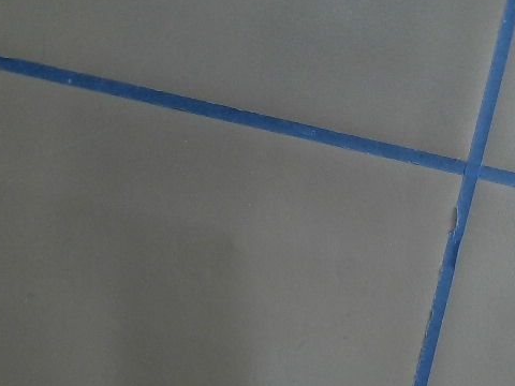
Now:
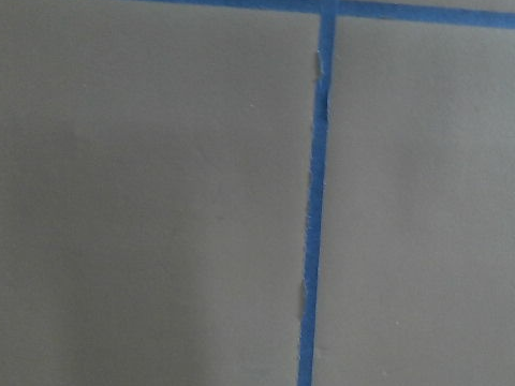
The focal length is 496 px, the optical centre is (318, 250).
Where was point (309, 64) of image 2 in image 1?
[447, 217]
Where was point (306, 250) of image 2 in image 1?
[415, 377]
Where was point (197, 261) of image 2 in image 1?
[317, 372]
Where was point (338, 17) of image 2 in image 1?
[479, 180]
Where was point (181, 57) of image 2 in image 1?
[338, 194]
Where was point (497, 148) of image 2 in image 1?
out of view
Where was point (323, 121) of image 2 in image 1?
[451, 267]
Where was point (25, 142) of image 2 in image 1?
[187, 245]
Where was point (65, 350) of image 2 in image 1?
out of view
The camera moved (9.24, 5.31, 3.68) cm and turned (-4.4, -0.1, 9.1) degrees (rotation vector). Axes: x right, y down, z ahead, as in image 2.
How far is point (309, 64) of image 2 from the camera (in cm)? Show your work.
Match in image 1: (447, 217)
Lens distortion: small
Corrected for the turn = (447, 217) rotated by (4.4, 0.1, -9.1) degrees = (439, 158)
Parallax in x = 439 - 309 = 130 px
Pixels from centre = 439 - 318 = 121 px
Depth = (focal length * move right - pixels from centre * move ahead) / parallax = (496 * 9.24 - 121 * 3.68) / 130 = (4583.04 - 445.28) / 130 = 4137.76 / 130 = 31.8 cm
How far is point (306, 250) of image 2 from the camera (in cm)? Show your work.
Match in image 1: (415, 377)
Lens distortion: small
Corrected for the turn = (415, 377) rotated by (4.4, 0.1, -9.1) degrees = (430, 321)
Parallax in x = 430 - 306 = 124 px
Pixels from centre = 430 - 318 = 112 px
Depth = (focal length * move right - pixels from centre * move ahead) / parallax = (496 * 9.24 - 112 * 3.68) / 124 = (4583.04 - 412.16) / 124 = 4170.88 / 124 = 33.6 cm
